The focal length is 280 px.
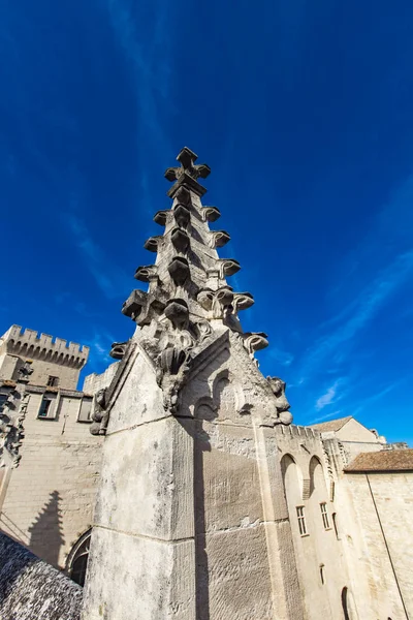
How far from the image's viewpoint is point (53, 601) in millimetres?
2586

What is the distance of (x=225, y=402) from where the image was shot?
2477mm

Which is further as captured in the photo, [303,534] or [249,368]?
[303,534]

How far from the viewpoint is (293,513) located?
13.3 meters

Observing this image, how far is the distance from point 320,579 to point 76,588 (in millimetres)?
15891

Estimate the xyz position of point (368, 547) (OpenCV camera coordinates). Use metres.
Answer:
(8.90, 13.05, 15.25)

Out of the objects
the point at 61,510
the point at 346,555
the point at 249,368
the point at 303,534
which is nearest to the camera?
the point at 249,368

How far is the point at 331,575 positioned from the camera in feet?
45.9

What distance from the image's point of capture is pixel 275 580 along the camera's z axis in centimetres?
217

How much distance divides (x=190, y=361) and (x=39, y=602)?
2.84 metres

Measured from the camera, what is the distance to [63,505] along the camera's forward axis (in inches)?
413

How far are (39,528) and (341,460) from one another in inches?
657

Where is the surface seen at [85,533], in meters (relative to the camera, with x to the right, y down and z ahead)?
(-4.61, 8.49, 10.52)

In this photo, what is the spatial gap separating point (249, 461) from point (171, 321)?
4.64 feet

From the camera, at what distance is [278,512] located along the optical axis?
238cm

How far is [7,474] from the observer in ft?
31.5

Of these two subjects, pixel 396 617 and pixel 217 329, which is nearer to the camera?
pixel 217 329

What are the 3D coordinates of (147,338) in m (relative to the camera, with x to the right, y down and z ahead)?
(-0.54, 0.26, 2.52)

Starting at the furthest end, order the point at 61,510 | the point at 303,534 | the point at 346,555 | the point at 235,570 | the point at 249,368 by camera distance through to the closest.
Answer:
the point at 346,555 > the point at 303,534 > the point at 61,510 > the point at 249,368 > the point at 235,570

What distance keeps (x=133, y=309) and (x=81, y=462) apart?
11.5 meters

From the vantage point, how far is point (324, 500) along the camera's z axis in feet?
52.6

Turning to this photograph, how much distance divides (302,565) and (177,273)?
15302 millimetres
